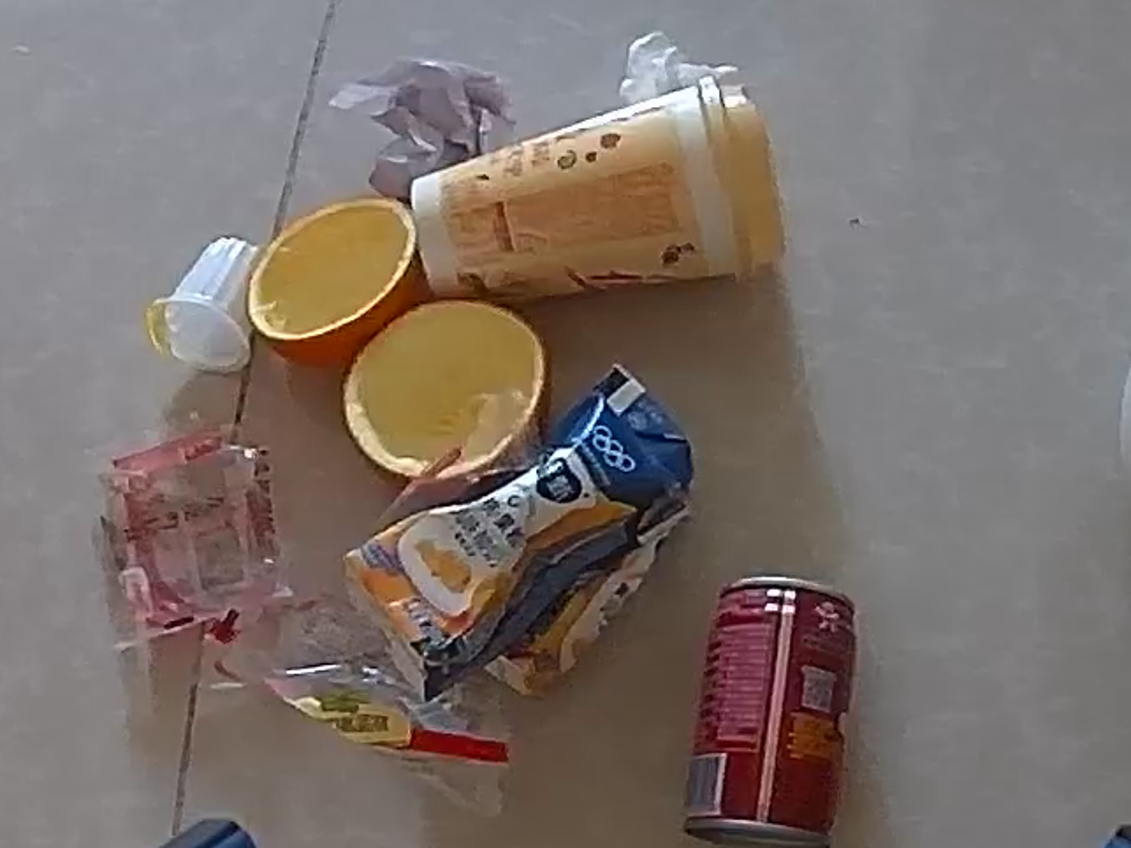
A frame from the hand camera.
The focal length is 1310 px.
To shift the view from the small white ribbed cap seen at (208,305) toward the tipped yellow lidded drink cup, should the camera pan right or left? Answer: right
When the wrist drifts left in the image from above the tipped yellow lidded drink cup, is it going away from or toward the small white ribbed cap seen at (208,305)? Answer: toward
